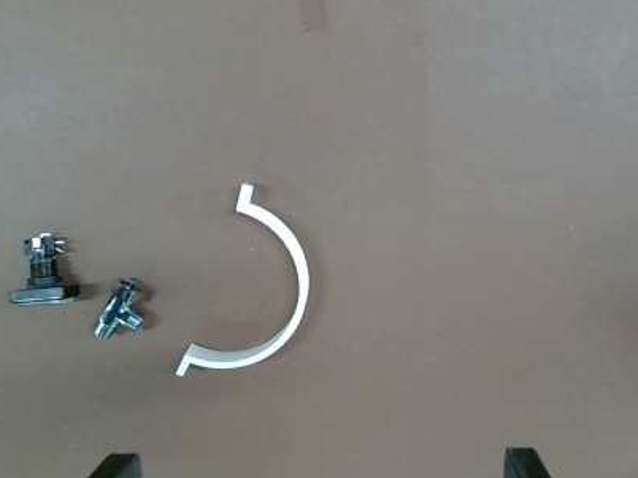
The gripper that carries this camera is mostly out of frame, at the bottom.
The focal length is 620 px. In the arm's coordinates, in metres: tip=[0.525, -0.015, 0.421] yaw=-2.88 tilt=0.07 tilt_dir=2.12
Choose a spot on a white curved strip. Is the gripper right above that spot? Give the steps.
White curved strip: at (303, 281)
Where the gripper would land: (345, 228)
Error right in the image: about -0.040 m
Error up in the image: about -0.049 m
Image right, in the arm's axes = (cos(yaw), sin(yaw)) = (cos(-2.88), sin(-2.88)) = (-0.966, -0.259)
Image up, in the arm's axes = (-sin(yaw), cos(yaw)) = (0.259, -0.966)
Move = error right * image right + error up * image up = -0.040 * (-0.966, -0.259) + (-0.049) * (0.259, -0.966) = (0.026, 0.058) m
New position = tip + move = (0.525, -0.015) + (0.026, 0.058) = (0.551, 0.043) m
Length of the move = sqrt(0.026^2 + 0.058^2) = 0.064 m
Lined up (within 0.02 m)? 0.064 >= 0.02, so no
